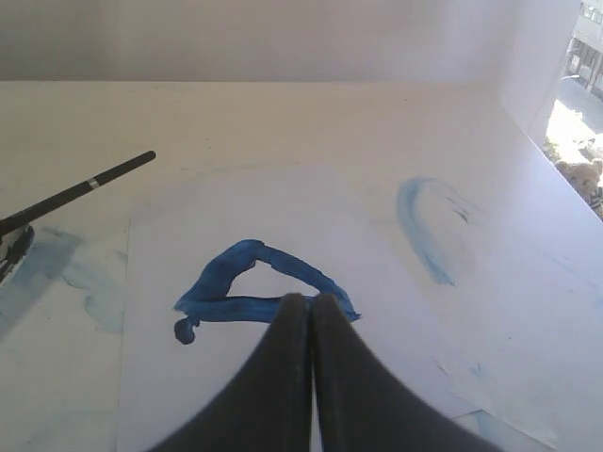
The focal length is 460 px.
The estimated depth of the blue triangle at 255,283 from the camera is 0.360 m.
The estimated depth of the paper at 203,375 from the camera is 0.294 m.
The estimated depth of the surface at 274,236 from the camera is 0.406 m.
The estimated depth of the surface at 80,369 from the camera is 0.297 m.
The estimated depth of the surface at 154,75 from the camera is 0.789 m.
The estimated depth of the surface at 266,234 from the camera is 0.410 m.
